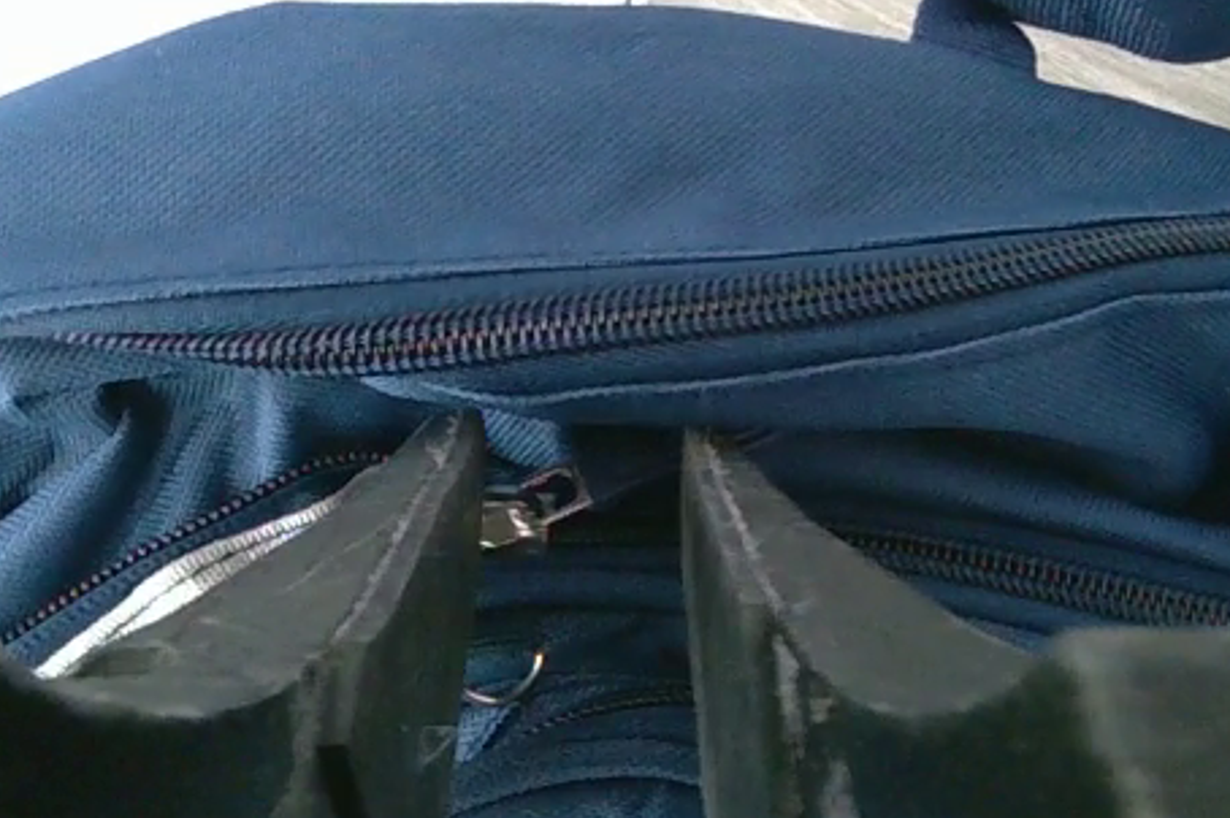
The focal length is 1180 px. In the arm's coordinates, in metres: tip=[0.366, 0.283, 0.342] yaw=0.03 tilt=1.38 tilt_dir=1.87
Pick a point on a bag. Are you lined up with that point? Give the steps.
Bag: pixel (1171, 369)
Going straight down, the gripper lands at: (576, 436)
Gap right in the picture ≈ 0.049 m
Gap up in the picture ≈ 0.007 m
Picture right, in the arm's axes = (cos(yaw), sin(yaw)) = (cos(0.03), sin(0.03)) = (1.000, 0.030)
Picture up, in the arm's axes = (-sin(yaw), cos(yaw)) = (-0.030, 1.000)
Move = gap right · picture right + gap up · picture up = 0.049 · (1.000, 0.030) + 0.007 · (-0.030, 1.000) = (0.049, 0.008) m
Target = tip + move = (0.366, 0.283) + (0.049, 0.008) = (0.415, 0.291) m
Distance to move = √(0.049² + 0.008²) = 0.050 m
Lined up (within 0.02 m)? 0.050 ≥ 0.02, so no
